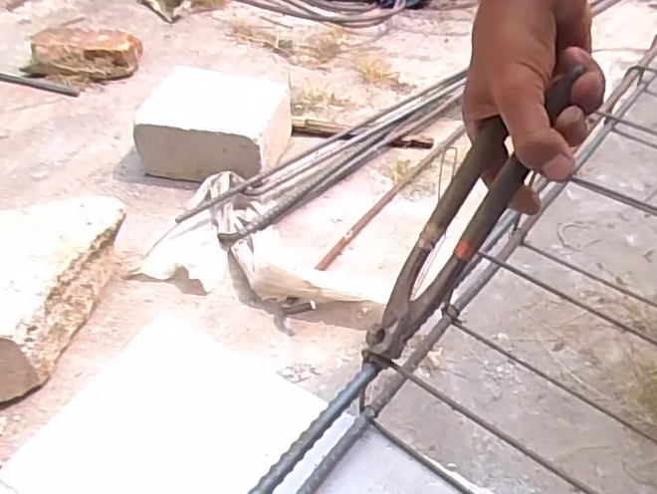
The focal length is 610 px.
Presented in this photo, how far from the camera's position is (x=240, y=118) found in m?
0.840

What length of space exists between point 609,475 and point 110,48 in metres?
1.010

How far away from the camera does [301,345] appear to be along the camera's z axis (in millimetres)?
680

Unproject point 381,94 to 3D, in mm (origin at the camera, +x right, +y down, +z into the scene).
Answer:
(96, -275, 1090)

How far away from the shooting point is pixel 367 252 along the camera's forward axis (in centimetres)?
78.7

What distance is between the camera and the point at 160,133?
32.82 inches

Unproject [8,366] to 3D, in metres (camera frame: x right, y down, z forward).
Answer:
(-0.305, 0.114, 0.578)

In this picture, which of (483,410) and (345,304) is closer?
(483,410)

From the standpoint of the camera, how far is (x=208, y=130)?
0.828m

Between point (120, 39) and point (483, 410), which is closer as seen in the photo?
point (483, 410)

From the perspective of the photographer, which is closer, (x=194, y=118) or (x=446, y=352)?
(x=446, y=352)

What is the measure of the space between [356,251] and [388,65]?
0.522m

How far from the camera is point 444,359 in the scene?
0.670 metres

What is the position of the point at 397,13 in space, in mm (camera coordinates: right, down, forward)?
(149, -502, 1302)

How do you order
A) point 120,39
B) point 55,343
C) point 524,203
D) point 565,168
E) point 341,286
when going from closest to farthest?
point 565,168 < point 524,203 < point 55,343 < point 341,286 < point 120,39

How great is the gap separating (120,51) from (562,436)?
0.928 meters

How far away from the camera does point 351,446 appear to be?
0.474 m

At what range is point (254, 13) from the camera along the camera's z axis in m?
1.293

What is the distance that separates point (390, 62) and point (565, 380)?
74.0cm

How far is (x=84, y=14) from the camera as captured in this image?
4.184ft

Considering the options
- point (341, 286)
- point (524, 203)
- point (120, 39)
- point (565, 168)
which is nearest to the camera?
point (565, 168)

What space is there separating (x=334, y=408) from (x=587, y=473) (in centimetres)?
31.8

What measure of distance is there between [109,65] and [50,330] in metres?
0.618
